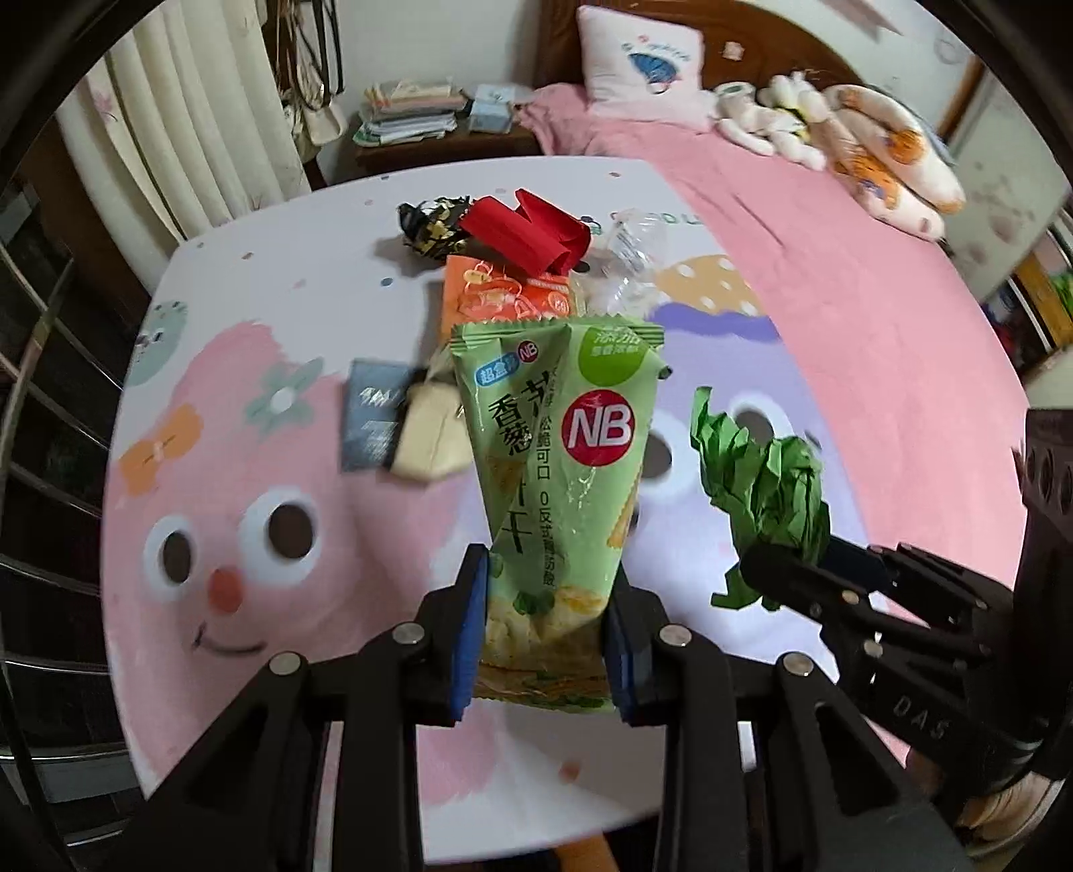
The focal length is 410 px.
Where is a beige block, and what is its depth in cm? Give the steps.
Pixel: (429, 437)
Endpoints: (426, 482), (451, 383)
Size in pixels = sqrt((451 - 426)^2 + (482 - 383)^2) = 102 px
Actual size: about 6.5 cm
Depth = focal length * actual size / size in pixels = 410 * 6.5 / 102 = 26.1 cm
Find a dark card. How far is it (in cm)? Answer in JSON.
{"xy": [373, 416], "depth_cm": 25.6}
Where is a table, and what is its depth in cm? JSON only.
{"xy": [200, 591], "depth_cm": 21.1}
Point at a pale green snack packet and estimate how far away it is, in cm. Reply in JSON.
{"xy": [560, 483], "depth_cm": 9.3}
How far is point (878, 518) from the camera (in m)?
0.425
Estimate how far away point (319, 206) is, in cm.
37.2
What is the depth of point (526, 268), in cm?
29.7
